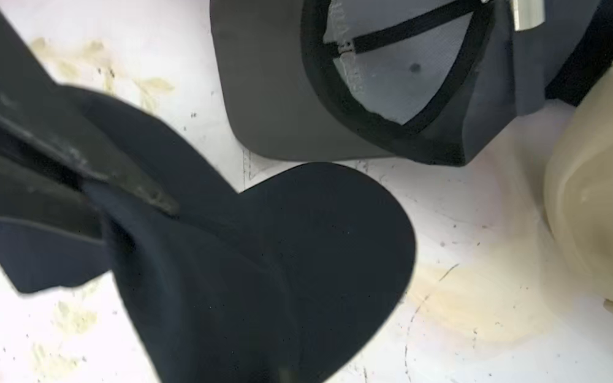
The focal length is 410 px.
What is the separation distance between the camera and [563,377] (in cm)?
33.3

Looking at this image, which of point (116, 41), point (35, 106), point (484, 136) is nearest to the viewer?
point (35, 106)

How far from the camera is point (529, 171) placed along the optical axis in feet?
1.190

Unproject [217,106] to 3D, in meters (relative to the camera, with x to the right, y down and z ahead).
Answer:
(-0.079, -0.070, 0.349)

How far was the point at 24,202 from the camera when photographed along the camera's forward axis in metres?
0.069

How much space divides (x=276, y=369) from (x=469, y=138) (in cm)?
22.6

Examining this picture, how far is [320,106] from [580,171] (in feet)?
0.540

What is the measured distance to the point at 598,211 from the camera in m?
0.338

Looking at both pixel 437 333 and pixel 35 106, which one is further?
pixel 437 333

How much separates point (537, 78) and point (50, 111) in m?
0.270

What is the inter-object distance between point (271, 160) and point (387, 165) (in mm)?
94

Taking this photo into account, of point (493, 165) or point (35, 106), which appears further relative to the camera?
point (493, 165)

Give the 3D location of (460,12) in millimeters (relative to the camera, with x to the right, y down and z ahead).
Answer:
(123, -139, 359)

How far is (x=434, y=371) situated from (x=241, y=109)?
0.761 feet

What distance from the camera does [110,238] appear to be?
3.20 inches

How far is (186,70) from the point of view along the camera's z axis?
1.159 ft

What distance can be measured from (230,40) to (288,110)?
2.93 inches

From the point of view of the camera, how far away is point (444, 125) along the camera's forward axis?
323 mm

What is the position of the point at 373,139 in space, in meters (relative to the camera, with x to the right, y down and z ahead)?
(0.045, -0.036, 0.307)

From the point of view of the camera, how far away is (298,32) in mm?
327

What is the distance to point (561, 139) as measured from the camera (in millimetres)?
291

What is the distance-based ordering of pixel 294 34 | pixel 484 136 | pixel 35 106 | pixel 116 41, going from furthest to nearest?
pixel 116 41, pixel 294 34, pixel 484 136, pixel 35 106
